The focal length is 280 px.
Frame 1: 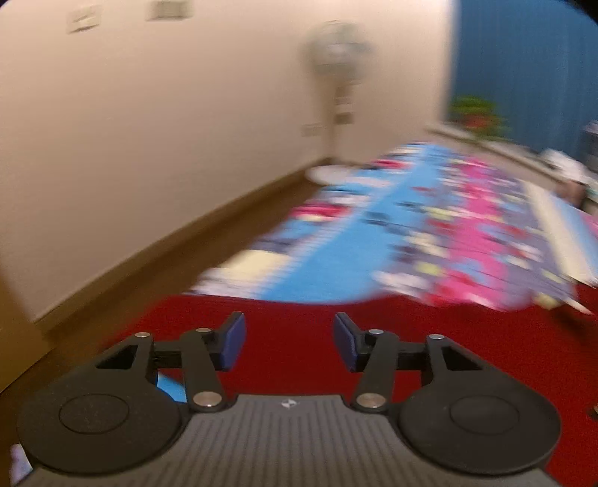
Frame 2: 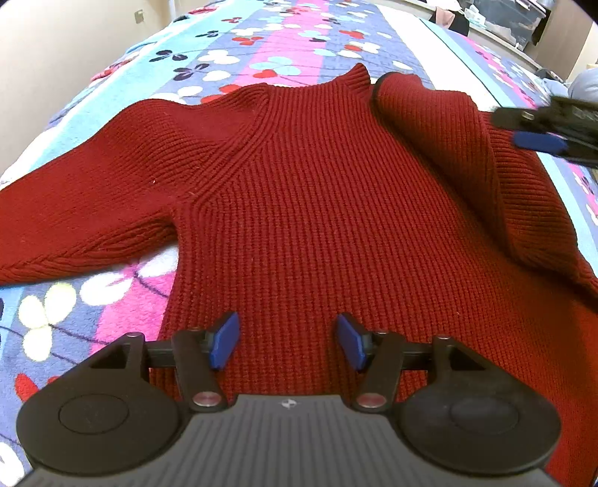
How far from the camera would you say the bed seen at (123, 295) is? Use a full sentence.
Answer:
In this image, the depth of the bed seen at (123, 295) is roughly 0.16m.
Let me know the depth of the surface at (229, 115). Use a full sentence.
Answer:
Looking through the camera, the surface at (229, 115) is about 0.25m away.
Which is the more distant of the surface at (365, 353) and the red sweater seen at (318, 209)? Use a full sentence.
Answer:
Ranking the surface at (365, 353) and the red sweater seen at (318, 209) by depth, the farther comes out as the red sweater seen at (318, 209).
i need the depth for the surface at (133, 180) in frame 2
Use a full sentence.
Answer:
The distance from the camera to the surface at (133, 180) in frame 2 is 0.20m.
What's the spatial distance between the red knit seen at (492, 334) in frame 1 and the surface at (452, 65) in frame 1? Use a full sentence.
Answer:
The straight-line distance between the red knit seen at (492, 334) in frame 1 and the surface at (452, 65) in frame 1 is 2.39m.
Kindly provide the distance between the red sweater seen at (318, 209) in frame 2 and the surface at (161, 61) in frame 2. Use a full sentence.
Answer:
distance from the red sweater seen at (318, 209) in frame 2 to the surface at (161, 61) in frame 2 is roughly 0.40m
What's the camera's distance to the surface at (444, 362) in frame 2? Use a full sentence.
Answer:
The estimated depth of the surface at (444, 362) in frame 2 from the camera is 0.07m.
